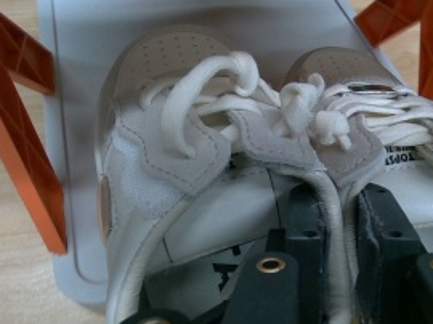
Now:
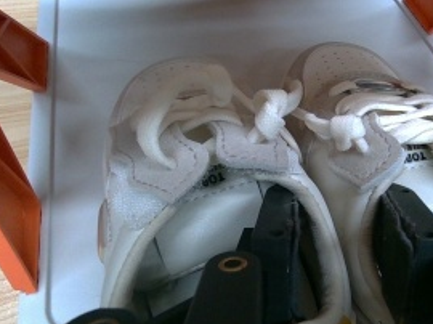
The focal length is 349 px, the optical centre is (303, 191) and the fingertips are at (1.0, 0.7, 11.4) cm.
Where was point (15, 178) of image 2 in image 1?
[44, 165]
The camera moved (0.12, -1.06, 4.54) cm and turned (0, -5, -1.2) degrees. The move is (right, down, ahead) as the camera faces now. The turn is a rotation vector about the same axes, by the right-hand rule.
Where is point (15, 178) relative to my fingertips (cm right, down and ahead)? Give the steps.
Same point in image 1: (44, 165)
Lens distortion: small
With the camera's turn undone = (44, 165) rotated by (0, 5, 1.2) degrees = (89, 162)
Shift in x = 89 − 15 = 74 px
Pixels from centre = 89 − 303 = -214 px
Depth = (focal length × move right − pixels from centre × move ahead) ÷ shift = (349 × 0.12 − (-214) × 4.54) ÷ 74 = (41.88 − (-971.56)) ÷ 74 = 1013.44 ÷ 74 = 13.7 cm
Right of the camera ≈ -11.5 cm
Down from the camera ≈ -0.5 cm
From the fingertips = (right, down, depth) − fingertips = (-11.5, -0.5, 13.7) − (1.0, 0.7, 11.4) = (-12.5, -1.2, 2.3) cm
Between the fingers? no
